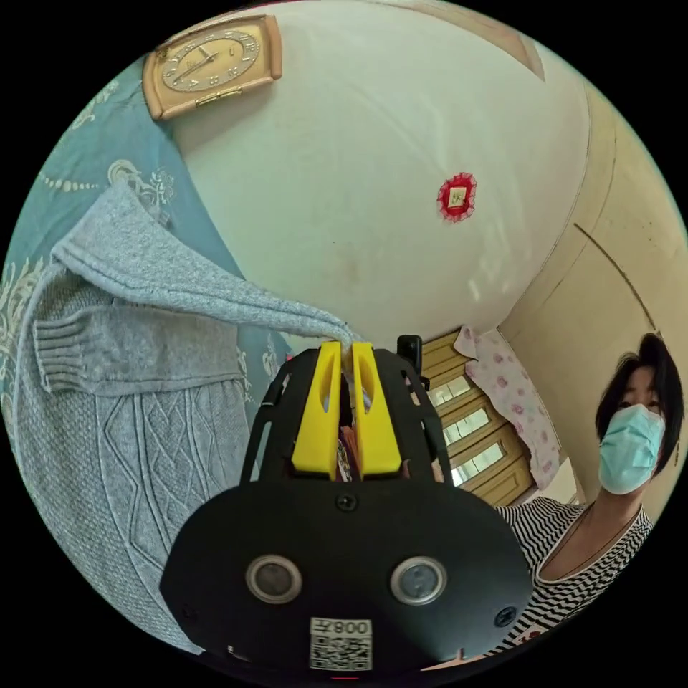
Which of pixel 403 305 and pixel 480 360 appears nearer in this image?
pixel 403 305

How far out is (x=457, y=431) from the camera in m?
2.332

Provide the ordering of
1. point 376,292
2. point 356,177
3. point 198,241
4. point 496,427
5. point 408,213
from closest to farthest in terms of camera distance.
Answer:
point 198,241 < point 356,177 < point 408,213 < point 376,292 < point 496,427

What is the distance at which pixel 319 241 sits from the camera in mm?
1136

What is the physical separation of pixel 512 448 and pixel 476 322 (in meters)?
2.094

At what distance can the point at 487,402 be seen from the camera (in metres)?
2.403

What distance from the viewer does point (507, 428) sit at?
218.1cm

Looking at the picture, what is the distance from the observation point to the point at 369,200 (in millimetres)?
990

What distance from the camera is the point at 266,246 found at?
3.400 feet

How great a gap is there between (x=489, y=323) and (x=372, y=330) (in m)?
2.699

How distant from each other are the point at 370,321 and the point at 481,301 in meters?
1.806

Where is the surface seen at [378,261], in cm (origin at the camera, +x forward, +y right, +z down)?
(141.6, 24.5, -67.3)

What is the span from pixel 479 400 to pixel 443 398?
0.556 m

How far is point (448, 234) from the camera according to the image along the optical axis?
1.361 m

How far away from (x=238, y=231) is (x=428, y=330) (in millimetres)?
2510

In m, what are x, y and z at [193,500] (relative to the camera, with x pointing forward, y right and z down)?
(0.262, -0.306, 0.300)

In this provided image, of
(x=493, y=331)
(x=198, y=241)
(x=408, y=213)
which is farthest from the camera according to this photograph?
(x=493, y=331)

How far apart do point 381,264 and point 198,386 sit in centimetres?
142.6

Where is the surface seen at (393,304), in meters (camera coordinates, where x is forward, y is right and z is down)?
(1.917, 0.461, -0.458)

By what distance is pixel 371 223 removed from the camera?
1135 mm

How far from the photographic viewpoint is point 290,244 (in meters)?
1.086

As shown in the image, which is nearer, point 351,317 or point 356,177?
point 356,177

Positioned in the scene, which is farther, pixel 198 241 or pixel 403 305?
pixel 403 305
